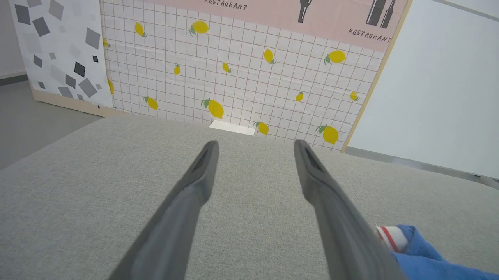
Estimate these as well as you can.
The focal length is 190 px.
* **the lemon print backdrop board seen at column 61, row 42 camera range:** 36 in
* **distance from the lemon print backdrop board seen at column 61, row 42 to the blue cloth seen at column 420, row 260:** 58 in
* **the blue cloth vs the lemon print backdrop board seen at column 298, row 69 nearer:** the blue cloth
